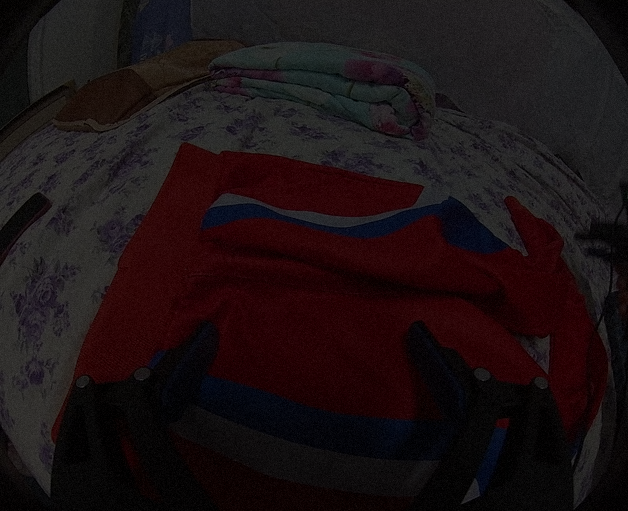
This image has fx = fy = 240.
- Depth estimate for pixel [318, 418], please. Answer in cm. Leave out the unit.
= 8.7
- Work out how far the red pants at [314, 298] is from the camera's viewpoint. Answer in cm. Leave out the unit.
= 12.5
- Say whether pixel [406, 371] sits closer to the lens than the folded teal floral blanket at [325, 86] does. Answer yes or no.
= yes
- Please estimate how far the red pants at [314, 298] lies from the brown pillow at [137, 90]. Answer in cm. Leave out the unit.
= 48.3
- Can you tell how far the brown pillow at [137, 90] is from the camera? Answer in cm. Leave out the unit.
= 27.2
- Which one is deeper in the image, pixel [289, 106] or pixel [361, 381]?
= pixel [289, 106]
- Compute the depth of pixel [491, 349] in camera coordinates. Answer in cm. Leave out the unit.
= 10.8
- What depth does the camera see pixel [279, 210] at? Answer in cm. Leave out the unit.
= 14.8
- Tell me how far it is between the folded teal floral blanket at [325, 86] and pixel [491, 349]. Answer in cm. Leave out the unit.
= 41.6
